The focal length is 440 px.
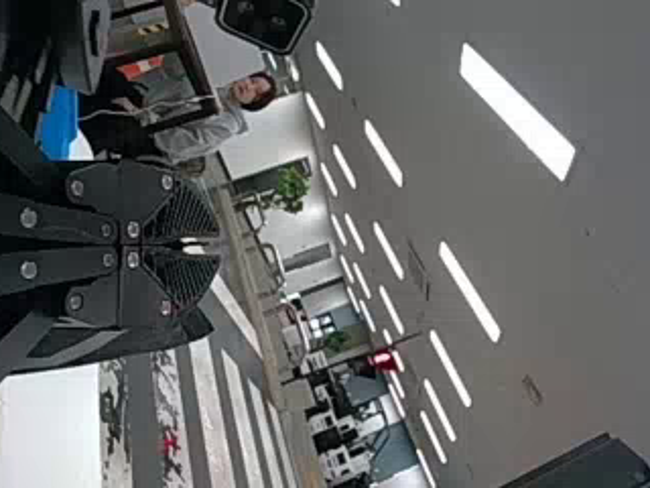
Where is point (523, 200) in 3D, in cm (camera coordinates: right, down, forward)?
(145.7, -32.1, 313.2)

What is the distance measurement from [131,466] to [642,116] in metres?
2.888

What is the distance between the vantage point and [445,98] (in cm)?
379.9

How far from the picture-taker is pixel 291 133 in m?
7.513

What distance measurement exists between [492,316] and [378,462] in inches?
214.80

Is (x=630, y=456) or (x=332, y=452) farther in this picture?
(x=332, y=452)

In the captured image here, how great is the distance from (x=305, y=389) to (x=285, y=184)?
333.4 cm

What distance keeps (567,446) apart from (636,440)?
3.521ft

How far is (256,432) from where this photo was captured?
4670 millimetres

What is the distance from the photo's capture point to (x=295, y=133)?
7523 mm

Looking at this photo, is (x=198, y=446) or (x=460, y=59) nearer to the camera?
(x=198, y=446)

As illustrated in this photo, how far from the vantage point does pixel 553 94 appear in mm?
2487

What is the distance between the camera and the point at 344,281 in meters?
7.972

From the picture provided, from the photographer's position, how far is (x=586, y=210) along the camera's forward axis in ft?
8.262

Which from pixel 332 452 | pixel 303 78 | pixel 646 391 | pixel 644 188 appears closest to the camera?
pixel 644 188

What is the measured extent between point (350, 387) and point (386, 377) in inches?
29.82

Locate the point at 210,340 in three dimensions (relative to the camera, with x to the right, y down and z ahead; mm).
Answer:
(-1063, 904, 4222)

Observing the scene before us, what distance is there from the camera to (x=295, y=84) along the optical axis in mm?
7389

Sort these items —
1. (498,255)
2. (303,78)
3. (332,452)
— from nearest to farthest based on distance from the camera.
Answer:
(498,255), (303,78), (332,452)

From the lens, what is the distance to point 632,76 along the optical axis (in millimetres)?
1936

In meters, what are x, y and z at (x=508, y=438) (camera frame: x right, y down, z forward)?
(2.139, 2.258, 4.960)

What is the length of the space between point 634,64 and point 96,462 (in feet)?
7.996

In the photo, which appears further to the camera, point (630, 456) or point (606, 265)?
point (606, 265)
